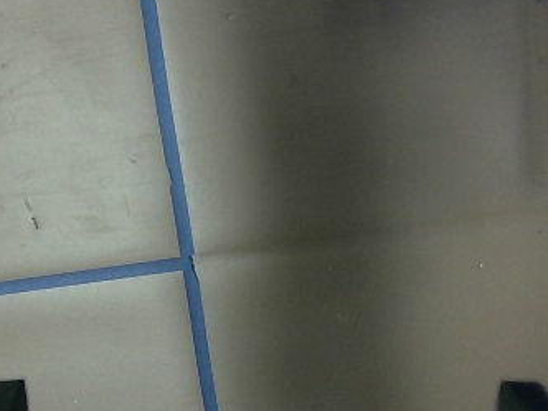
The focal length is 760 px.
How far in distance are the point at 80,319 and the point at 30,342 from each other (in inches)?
1.65

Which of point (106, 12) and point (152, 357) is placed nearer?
point (106, 12)

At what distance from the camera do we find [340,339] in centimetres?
56.3

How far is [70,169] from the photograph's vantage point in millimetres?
510

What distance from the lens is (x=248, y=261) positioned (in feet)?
1.770

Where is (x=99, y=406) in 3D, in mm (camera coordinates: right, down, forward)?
(-130, 150, 569)

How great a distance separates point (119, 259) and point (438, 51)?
0.841ft

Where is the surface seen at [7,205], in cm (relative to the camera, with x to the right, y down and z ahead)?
(-18.5, 0.1, 51.5)

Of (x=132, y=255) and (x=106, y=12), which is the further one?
(x=132, y=255)

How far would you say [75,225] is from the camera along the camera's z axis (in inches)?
20.60

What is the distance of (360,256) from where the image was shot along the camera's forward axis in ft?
1.784

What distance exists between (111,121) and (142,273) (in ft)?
0.366

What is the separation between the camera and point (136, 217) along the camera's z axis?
0.524 meters

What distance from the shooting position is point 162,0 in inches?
18.84

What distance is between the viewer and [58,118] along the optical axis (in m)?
0.498

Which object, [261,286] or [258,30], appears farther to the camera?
[261,286]

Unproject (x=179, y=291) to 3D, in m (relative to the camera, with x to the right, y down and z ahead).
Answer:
(-0.068, 0.061, 0.544)

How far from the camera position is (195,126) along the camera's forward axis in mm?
507

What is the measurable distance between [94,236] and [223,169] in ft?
0.337

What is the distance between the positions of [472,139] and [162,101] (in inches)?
8.14

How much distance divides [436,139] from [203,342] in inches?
8.52
